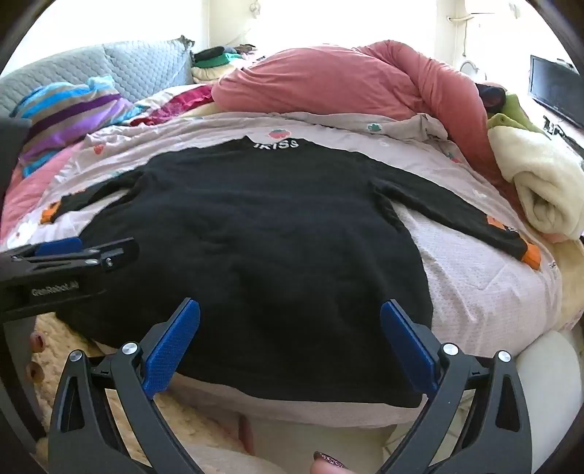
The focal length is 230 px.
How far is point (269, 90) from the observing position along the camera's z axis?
23.00 inches

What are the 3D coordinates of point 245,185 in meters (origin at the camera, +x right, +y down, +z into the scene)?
(-0.068, -0.082, 0.327)

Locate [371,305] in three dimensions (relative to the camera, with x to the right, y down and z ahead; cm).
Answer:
(6.7, 5.5, 17.3)

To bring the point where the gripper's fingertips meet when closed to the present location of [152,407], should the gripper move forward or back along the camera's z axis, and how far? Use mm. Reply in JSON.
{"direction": "back", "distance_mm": 89}

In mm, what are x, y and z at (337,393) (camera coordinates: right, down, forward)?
(38, 122, 145)

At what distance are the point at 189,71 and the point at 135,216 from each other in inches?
78.89

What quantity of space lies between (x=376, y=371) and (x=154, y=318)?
7.68 inches

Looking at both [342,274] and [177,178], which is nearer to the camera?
[342,274]

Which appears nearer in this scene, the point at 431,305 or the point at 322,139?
the point at 431,305

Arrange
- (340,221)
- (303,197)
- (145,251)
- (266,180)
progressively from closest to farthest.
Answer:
(145,251), (340,221), (303,197), (266,180)

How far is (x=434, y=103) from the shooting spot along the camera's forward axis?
0.466 m

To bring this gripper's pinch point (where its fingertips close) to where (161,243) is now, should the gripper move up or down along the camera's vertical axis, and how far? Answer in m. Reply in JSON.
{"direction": "up", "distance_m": 0.032}

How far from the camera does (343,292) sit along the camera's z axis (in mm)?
182

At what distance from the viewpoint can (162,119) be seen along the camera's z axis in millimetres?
724

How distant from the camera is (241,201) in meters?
0.285

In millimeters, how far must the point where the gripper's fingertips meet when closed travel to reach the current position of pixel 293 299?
52

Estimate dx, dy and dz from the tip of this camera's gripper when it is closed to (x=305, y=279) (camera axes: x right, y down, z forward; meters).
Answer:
(0.012, -0.002, 0.062)

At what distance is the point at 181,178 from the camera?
34.4cm

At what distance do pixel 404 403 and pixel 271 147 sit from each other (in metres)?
0.477

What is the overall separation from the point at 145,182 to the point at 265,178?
205mm

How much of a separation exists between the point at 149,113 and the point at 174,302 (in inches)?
39.20

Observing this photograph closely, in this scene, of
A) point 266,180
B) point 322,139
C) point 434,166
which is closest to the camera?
point 266,180

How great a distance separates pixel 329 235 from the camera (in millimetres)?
232

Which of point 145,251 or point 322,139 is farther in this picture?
point 322,139

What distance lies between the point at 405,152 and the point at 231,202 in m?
0.448

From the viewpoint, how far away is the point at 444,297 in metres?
0.181

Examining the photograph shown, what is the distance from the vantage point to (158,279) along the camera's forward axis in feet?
0.605
